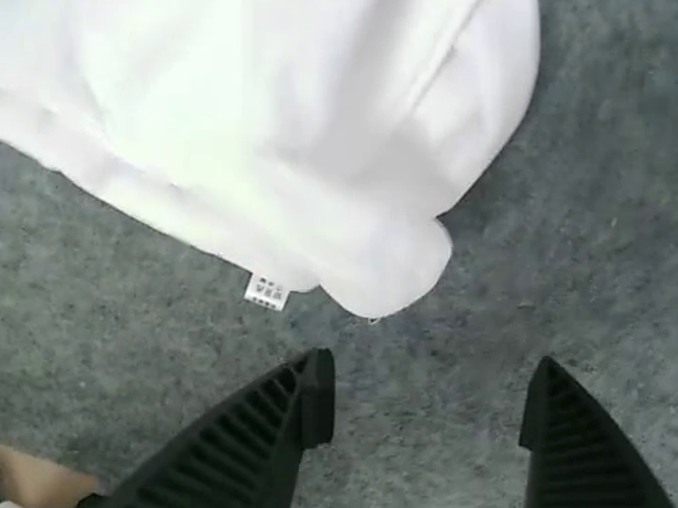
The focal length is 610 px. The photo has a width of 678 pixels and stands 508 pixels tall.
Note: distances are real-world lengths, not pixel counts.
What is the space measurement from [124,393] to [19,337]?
1.71 inches

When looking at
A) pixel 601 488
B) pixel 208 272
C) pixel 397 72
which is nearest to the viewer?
pixel 601 488

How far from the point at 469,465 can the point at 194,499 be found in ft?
0.632

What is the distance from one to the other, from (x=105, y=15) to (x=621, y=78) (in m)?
0.166

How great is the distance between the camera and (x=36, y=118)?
210mm

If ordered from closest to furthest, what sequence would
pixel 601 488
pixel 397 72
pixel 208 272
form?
pixel 601 488
pixel 397 72
pixel 208 272

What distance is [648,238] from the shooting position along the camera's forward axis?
219 millimetres

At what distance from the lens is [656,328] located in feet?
0.763

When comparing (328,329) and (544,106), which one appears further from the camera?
(328,329)

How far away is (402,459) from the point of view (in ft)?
0.843

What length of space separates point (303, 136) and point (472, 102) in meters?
0.054

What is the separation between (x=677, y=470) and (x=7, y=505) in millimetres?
272

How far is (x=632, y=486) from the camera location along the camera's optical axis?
85 mm

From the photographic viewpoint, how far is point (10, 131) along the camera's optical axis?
0.694 feet

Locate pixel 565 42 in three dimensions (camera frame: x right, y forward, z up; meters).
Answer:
(0.073, 0.196, 0.068)

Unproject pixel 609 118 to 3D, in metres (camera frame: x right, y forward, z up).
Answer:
(0.092, 0.204, 0.046)

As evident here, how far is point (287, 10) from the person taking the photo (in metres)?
0.188

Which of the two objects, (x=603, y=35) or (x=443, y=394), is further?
(x=443, y=394)

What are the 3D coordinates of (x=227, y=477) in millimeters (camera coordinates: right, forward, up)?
(-17, 95, -34)

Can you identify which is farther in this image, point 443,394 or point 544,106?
point 443,394

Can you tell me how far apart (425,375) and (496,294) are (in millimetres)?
44

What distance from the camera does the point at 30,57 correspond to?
20.3cm

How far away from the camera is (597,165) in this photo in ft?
0.689
